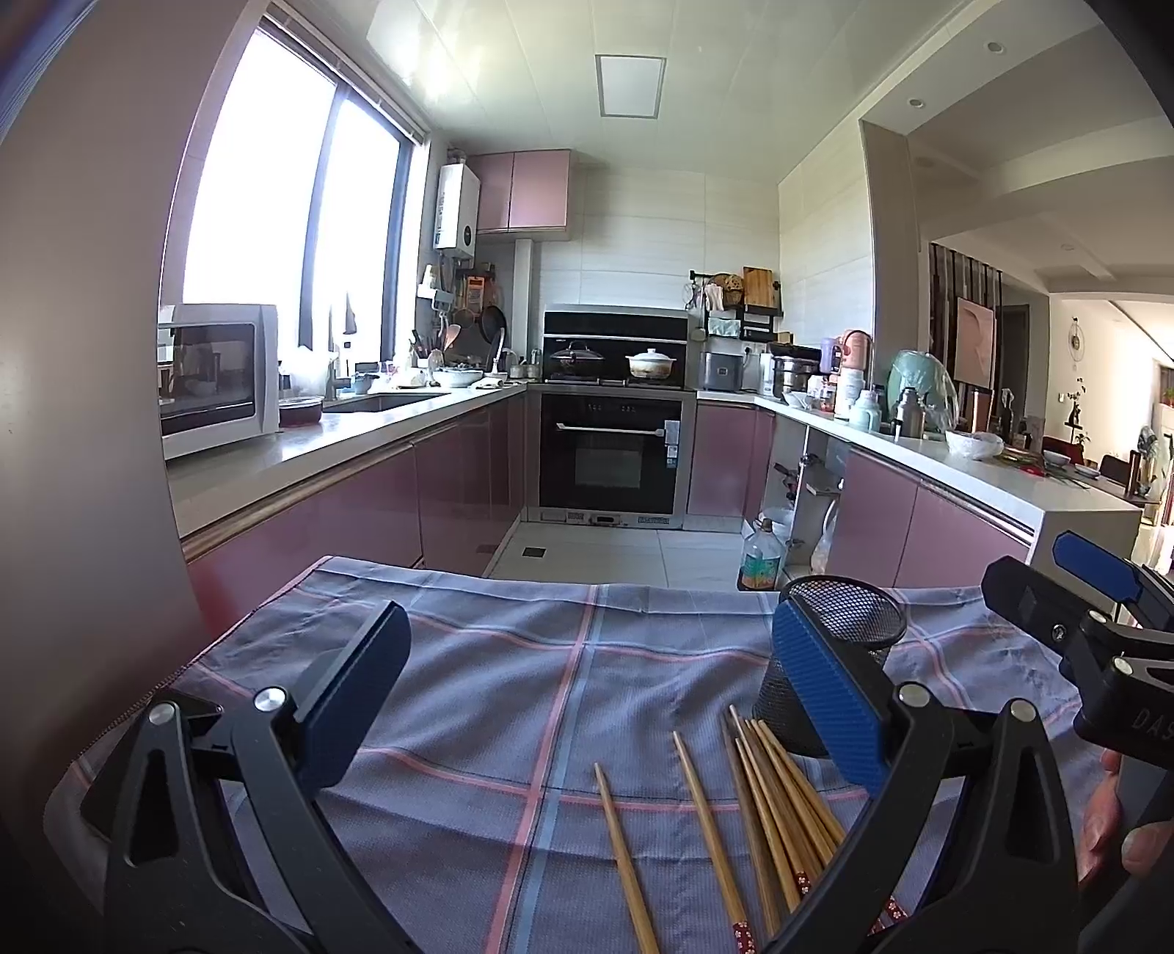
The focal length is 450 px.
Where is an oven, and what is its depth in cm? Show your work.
Pixel: (610, 455)
Edges: (537, 450), (689, 461)
Span in the image = √((689 − 537)² + (461 − 450)²) = 152 px
True span ≈ 82.5 cm
Depth = focal length × true span ÷ span in the image = 450 × 82.5 ÷ 152 = 244.2 cm
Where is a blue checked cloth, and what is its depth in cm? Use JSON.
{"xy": [514, 675], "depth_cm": 30.4}
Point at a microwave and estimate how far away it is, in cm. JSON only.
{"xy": [217, 374], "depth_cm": 54.2}
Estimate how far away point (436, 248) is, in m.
2.157
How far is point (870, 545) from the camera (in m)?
1.112
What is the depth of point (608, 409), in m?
2.365
